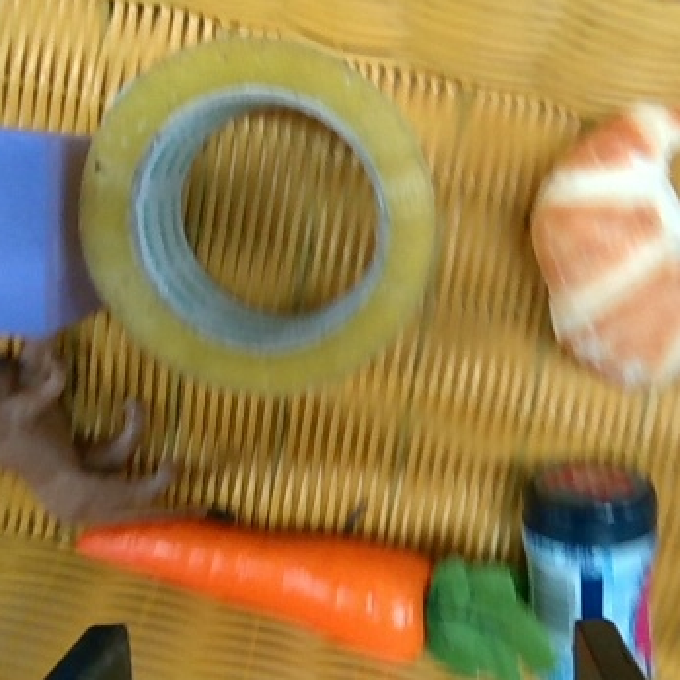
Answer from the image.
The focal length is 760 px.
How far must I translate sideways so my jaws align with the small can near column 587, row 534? right by 7.5 centimeters
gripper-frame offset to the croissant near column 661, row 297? right by 9.3 centimeters, up by 7.0 centimeters, forward by 8.1 centimeters
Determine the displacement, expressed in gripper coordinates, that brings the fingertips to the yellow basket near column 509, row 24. right by 4.4 centimeters, up by 15.4 centimeters, forward by 8.6 centimeters
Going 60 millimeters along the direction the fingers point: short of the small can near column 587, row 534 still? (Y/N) Y
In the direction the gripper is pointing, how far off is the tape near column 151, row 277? 8.8 centimeters
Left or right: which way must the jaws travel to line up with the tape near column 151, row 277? left
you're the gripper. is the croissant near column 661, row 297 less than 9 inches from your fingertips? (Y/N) Y
